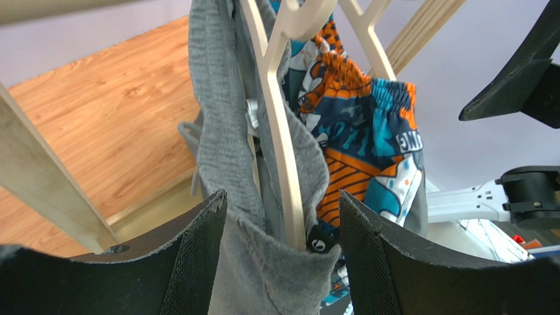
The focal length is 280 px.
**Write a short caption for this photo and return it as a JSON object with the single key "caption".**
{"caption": "A black gripper reaching toward hanging grey and patterned fabric"}

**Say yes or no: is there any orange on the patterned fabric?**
Yes, there is orange on it.

**Give me the depth of the point located at (217,118). No need to be exact.**
The point located at (217,118) is at a depth of 245 mm.

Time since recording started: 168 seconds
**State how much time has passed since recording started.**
168 seconds have passed since recording started.

**How far into the scene is pixel (431,119), counting from the camera? No need to be exact.**
The depth of pixel (431,119) is 739 mm.

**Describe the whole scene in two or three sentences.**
A grey piece of fabric and a brightly patterned one in orange, blue and black hang among pale cream bars. Two black gripper fingers reach in from the bottom of the view, close to the grey fabric. Behind them are a wood-toned surface on the left and a pale wall and some dark objects on the right.

**From where the camera stands, is pixel (173,241) or pixel (405,30) closer?**
When pixel (173,241) and pixel (405,30) are compared by distance to the camera, the closer is pixel (173,241).

